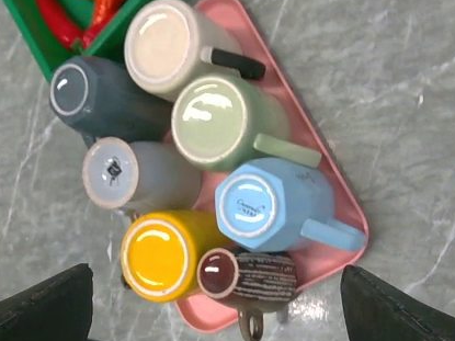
If a detector's box slid from the light blue ceramic mug seen at 275,206 onto the yellow mug seen at 166,242 by mistake, did it slide left or right? -> left
If a tool must reach the yellow mug seen at 166,242 from the side not facing the light blue ceramic mug seen at 275,206, is that right or left, from the camera's view? -> left
